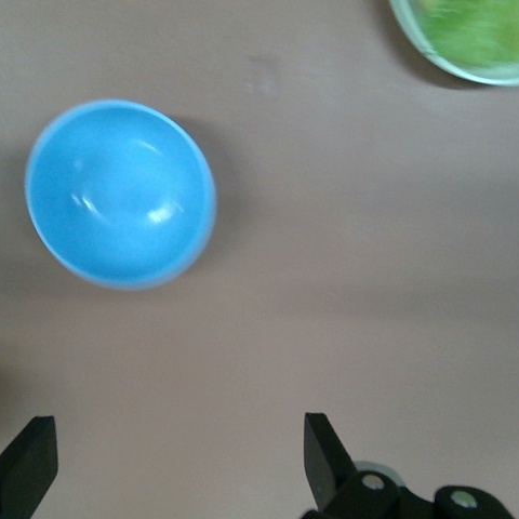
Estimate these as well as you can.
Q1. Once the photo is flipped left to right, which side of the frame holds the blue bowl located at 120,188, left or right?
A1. right

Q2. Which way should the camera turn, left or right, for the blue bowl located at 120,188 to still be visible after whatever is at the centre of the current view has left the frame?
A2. left

